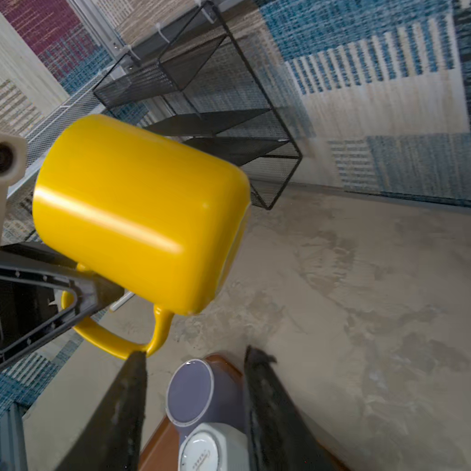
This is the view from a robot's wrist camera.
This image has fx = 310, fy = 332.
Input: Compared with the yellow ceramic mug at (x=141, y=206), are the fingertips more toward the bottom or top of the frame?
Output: bottom
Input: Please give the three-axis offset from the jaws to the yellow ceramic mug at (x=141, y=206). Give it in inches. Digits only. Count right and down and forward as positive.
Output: [-0.9, -0.8, +2.3]
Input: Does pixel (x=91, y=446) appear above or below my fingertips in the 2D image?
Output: below
